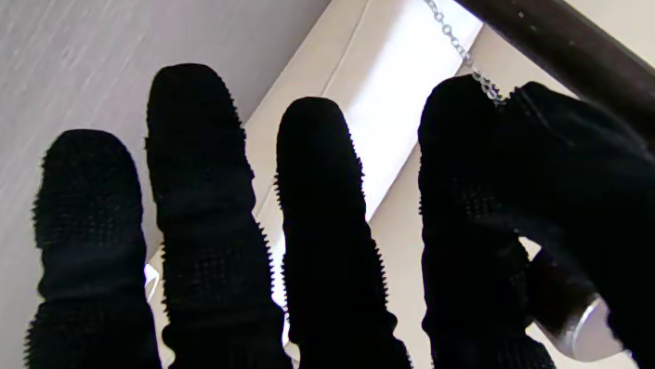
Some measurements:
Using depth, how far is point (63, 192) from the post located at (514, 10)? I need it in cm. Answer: 11.0 centimetres
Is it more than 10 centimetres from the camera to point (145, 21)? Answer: Yes
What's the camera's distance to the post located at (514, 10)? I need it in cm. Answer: 12.6 centimetres
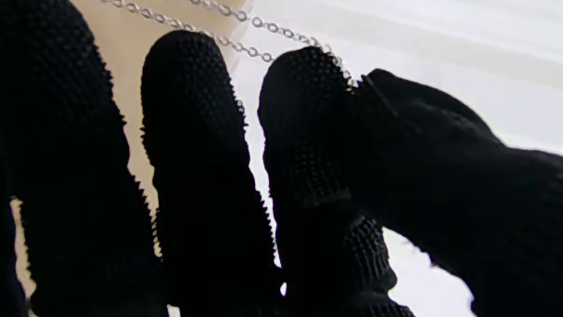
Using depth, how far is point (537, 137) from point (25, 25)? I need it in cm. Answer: 41.0 centimetres
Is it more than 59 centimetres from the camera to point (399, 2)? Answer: No
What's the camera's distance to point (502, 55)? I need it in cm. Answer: 41.2 centimetres
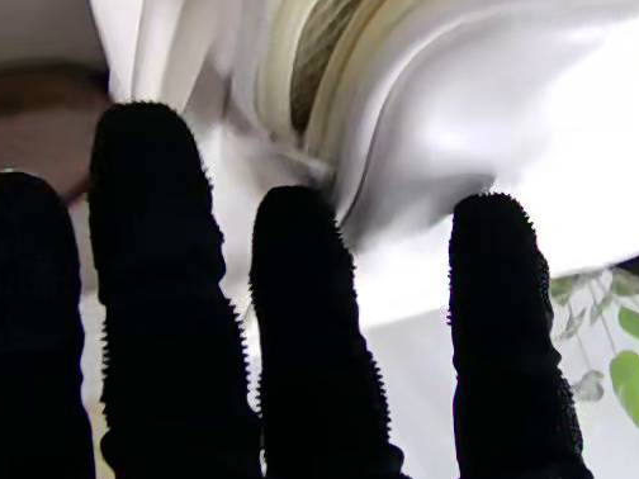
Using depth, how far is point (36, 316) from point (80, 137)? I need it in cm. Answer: 14.4 centimetres
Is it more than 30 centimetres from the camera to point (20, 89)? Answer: No
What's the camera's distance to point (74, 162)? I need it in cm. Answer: 24.0 centimetres
